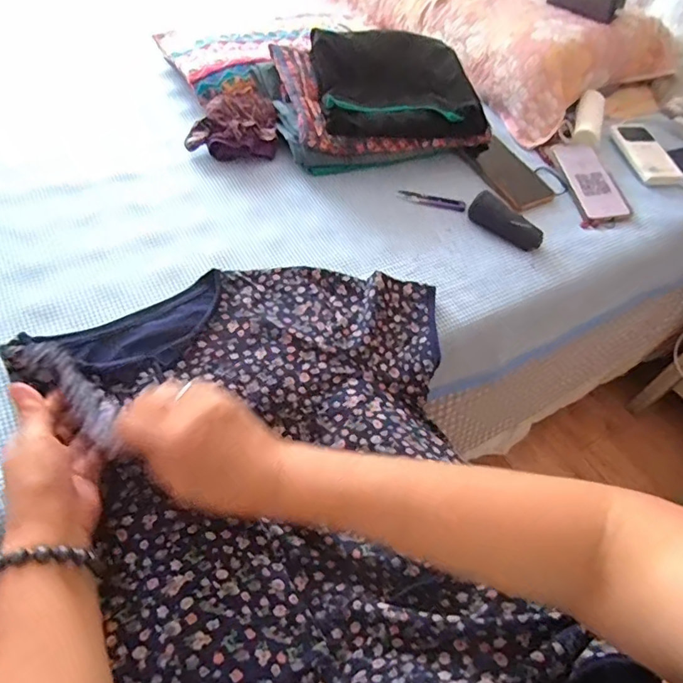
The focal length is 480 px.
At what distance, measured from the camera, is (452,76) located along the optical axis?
0.75 metres

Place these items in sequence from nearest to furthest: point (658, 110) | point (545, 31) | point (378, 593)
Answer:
point (378, 593) < point (545, 31) < point (658, 110)

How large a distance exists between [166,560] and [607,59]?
105.0 centimetres

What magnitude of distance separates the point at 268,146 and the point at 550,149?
46.8 cm

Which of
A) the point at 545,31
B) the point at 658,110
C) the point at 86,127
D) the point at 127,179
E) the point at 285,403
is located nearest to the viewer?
the point at 285,403

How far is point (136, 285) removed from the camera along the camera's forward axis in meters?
0.57

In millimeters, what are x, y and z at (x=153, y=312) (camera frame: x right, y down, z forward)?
(-214, -32, 551)

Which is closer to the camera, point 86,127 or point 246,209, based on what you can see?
point 246,209

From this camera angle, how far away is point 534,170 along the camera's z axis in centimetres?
78.9

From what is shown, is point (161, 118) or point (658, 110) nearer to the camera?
point (161, 118)

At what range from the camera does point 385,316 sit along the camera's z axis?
1.872ft

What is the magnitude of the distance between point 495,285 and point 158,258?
432 millimetres

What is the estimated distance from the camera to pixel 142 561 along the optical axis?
1.290 feet

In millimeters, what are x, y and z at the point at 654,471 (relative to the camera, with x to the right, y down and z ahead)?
(696, 290, 1077)

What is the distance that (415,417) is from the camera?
53.2 centimetres

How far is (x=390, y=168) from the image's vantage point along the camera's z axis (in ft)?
2.47

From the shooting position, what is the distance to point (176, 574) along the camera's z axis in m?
0.38

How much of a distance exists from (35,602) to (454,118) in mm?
743

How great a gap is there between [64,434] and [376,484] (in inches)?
10.84

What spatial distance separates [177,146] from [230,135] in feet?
0.30

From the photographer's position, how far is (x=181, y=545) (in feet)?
1.30

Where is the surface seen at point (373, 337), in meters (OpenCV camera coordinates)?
(0.037, -0.005, 0.557)

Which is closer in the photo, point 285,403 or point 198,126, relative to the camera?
point 285,403
